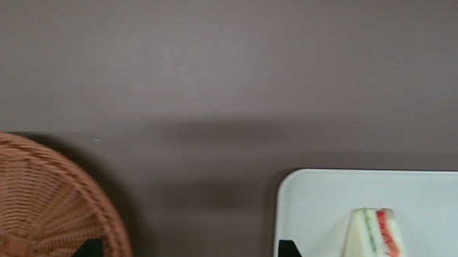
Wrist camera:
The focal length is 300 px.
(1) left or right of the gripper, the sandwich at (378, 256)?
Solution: Right.
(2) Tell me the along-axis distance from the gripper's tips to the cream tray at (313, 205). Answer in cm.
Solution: 20 cm.
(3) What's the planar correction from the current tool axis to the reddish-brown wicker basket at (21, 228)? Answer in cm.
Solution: Left by 22 cm; down by 8 cm.
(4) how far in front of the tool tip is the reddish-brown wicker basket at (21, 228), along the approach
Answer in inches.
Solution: 7 in.
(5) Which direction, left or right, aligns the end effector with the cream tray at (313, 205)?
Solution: Right.
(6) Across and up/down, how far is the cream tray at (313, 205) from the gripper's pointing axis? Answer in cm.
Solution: Right by 14 cm; down by 5 cm.
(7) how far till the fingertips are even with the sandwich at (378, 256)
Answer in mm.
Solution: 155 mm.
